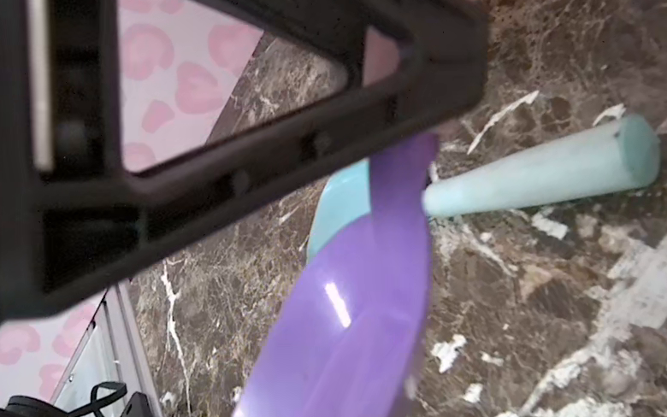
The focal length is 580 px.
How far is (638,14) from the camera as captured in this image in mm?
288

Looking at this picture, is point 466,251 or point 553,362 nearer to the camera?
point 553,362

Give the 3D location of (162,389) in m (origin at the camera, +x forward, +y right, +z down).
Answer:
(0.478, -0.152, 0.149)

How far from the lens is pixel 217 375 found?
1.383 ft

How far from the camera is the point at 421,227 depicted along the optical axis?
107mm

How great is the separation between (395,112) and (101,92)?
46mm

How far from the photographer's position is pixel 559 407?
0.772ft

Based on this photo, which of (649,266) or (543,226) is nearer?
(649,266)

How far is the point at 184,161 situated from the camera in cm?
7.3

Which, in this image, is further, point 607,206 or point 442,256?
point 442,256

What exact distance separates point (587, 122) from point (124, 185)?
25.7cm

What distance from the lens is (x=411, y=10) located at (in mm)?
93

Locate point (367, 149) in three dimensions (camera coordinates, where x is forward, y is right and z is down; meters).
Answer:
(0.090, 0.004, -0.008)

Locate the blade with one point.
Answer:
[323,383]

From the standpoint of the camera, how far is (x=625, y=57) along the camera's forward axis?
0.926ft

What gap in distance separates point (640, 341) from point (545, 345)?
0.114 ft

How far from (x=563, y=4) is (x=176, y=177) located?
29.7 cm

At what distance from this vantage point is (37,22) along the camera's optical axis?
0.183 ft
